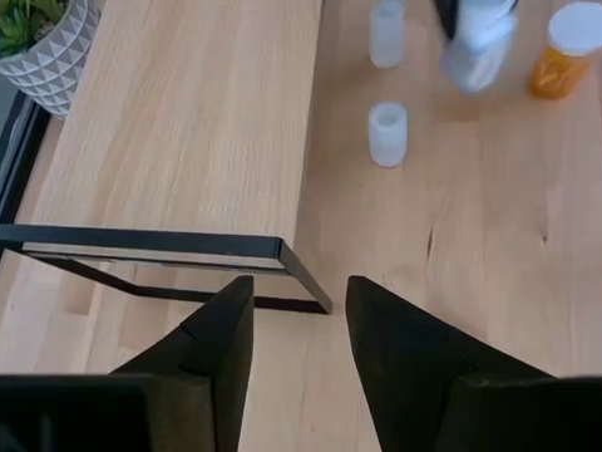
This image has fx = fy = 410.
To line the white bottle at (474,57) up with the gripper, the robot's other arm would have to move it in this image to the left.
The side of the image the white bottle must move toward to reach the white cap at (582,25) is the right.
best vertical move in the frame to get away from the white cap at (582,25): down
